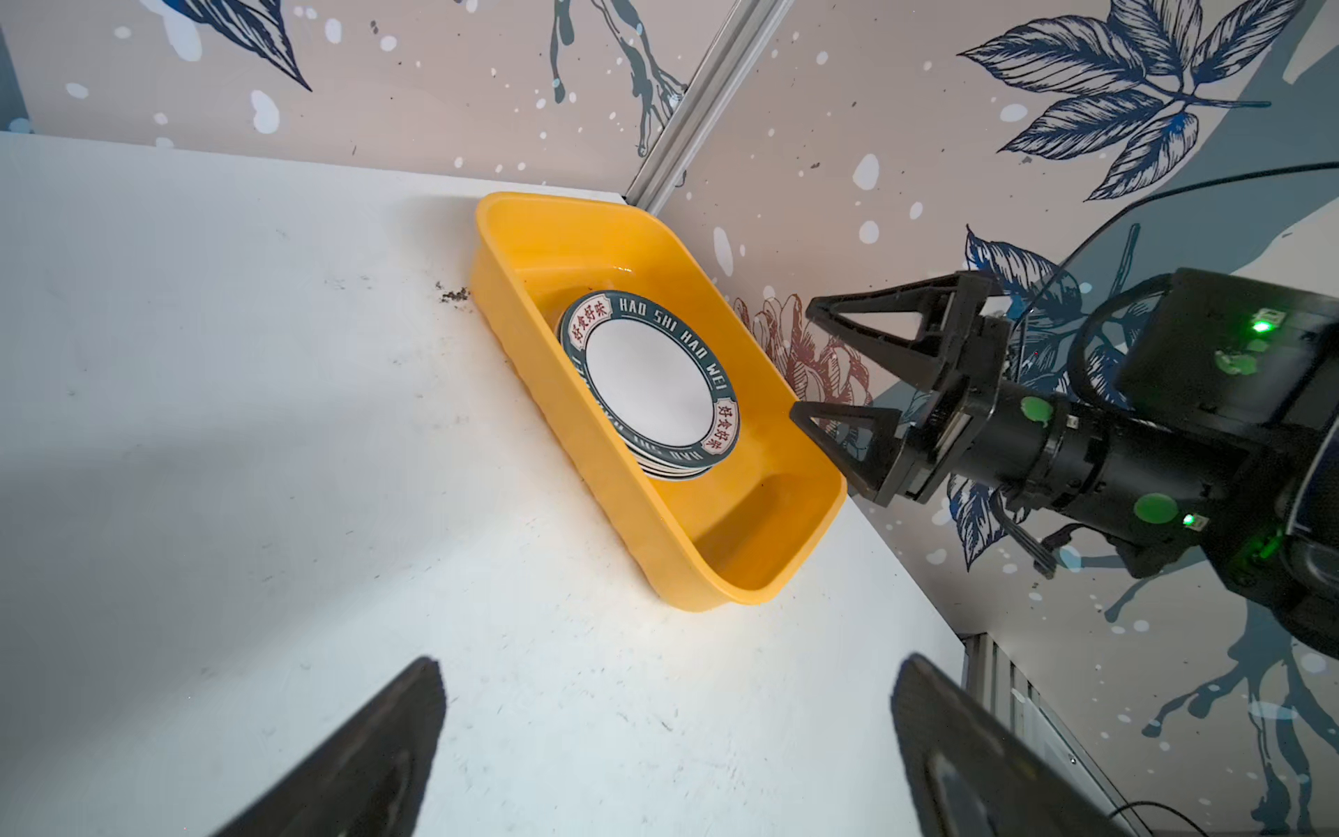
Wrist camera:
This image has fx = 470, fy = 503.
### How long is the yellow plastic bin at its longest point? Round it.
35 cm

